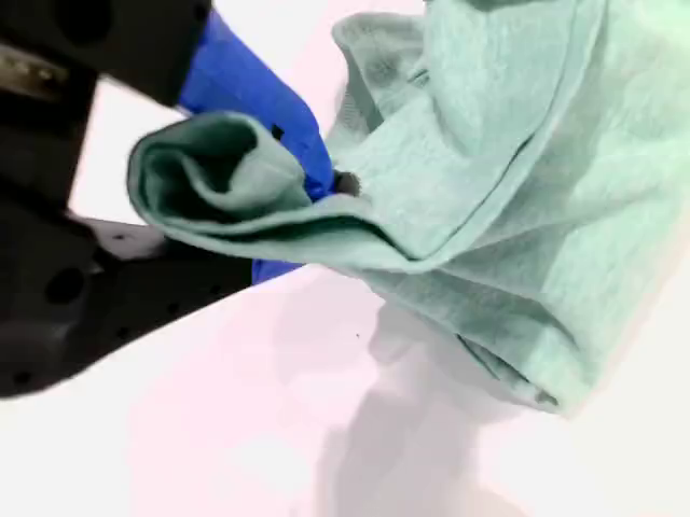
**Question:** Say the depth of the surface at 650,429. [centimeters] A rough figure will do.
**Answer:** 10 cm.

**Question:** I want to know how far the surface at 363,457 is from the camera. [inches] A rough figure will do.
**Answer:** That's 6 in.

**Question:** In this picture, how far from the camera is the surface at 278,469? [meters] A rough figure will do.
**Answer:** Roughly 0.16 m.

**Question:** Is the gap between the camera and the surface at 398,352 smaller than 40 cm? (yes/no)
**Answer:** Yes.

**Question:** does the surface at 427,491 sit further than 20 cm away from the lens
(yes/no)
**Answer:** No.

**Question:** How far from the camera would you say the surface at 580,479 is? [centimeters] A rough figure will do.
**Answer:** Approximately 11 cm.

